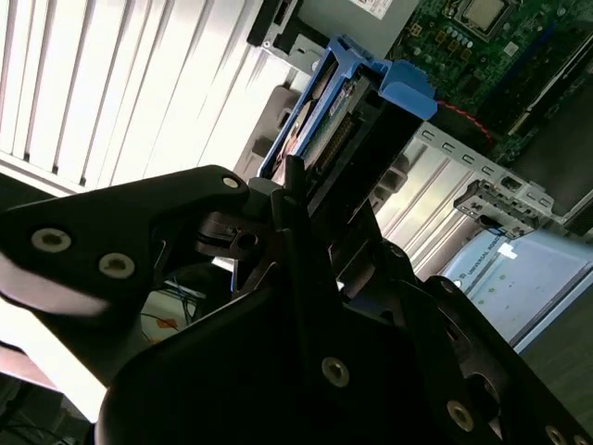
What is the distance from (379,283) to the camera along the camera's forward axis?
11.3 cm

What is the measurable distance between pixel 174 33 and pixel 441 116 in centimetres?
31.9

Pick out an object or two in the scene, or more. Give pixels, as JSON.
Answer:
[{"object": "disk", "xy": [324, 121]}]

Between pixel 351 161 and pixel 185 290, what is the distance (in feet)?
4.652

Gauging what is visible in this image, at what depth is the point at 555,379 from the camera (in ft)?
6.566

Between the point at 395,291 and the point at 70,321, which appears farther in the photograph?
the point at 395,291

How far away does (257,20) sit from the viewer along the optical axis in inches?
10.52

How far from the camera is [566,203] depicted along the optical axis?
36.3 centimetres

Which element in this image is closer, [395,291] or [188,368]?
[188,368]

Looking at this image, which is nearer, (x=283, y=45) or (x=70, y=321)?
(x=70, y=321)

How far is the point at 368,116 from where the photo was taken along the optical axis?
0.127 metres

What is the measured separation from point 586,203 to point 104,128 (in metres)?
0.562

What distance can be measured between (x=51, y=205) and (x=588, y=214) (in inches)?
16.64

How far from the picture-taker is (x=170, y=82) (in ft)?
1.502

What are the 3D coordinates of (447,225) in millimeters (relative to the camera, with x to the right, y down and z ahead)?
(228, 8, 551)

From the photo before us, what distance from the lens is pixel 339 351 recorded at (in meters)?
0.072

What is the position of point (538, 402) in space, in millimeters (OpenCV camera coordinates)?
(60, 45, 89)

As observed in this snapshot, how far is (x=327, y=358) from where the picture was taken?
0.227ft
